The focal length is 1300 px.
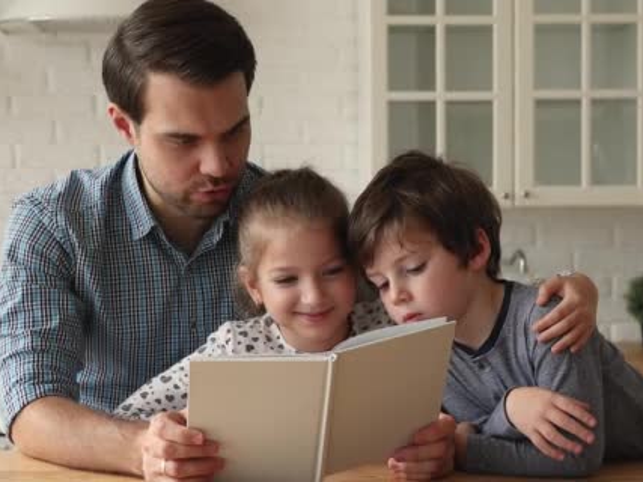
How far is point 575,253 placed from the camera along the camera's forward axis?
14.1 ft

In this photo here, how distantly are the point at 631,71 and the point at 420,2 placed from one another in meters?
0.67

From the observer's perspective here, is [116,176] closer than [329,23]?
Yes

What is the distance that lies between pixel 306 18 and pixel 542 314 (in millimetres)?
2543

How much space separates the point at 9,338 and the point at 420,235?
71 cm

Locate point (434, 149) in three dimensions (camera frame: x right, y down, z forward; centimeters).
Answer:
(34, -28, 394)

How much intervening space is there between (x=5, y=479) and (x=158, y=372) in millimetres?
618

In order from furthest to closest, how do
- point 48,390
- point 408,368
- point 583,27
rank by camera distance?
point 583,27 > point 48,390 > point 408,368

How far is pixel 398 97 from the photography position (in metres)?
3.90

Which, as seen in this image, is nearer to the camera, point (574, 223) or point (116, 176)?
point (116, 176)

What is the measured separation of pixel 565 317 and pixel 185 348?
829 millimetres

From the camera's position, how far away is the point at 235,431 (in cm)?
163

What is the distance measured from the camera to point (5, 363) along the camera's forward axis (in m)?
2.09

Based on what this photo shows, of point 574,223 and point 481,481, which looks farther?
point 574,223

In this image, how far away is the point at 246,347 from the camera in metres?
2.13

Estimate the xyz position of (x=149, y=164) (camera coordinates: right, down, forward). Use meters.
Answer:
(-0.30, -0.13, 2.28)

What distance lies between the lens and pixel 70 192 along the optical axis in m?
2.34

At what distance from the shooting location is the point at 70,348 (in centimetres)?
215

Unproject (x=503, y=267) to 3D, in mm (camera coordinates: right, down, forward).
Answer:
(582, 84, 4166)

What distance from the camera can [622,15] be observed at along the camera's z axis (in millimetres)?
3934

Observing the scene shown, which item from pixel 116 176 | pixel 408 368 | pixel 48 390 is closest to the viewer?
pixel 408 368

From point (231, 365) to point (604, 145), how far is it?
2667mm

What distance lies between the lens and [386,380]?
64.9 inches
